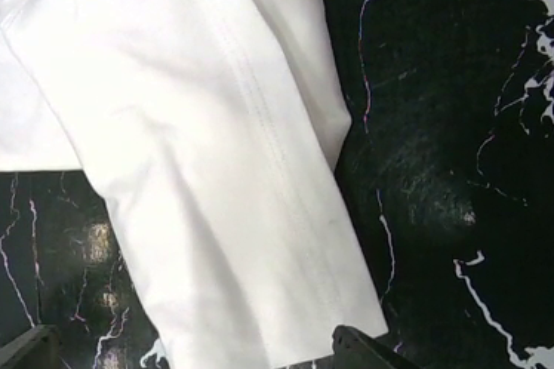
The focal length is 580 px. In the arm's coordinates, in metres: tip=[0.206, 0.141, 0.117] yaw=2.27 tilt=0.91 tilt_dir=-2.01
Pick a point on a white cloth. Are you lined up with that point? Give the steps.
White cloth: at (168, 70)
Where the gripper would land if it went straight down: (301, 299)
Error right in the image ≈ -0.048 m
Error up in the image ≈ 0.090 m
Image right, in the arm's axes = (cos(yaw), sin(yaw)) = (cos(2.27), sin(2.27)) = (-0.644, 0.765)
Image up, in the arm's axes = (-sin(yaw), cos(yaw)) = (-0.765, -0.644)
Move = error right · image right + error up · image up = -0.048 · (-0.644, 0.765) + 0.090 · (-0.765, -0.644) = (-0.038, -0.095) m
New position = tip + move = (0.206, 0.141) + (-0.038, -0.095) = (0.168, 0.046) m
Distance to move = √((-0.038)² + (-0.095)²) = 0.102 m
Lined up (within 0.02 m)? 0.102 ≥ 0.02, so no
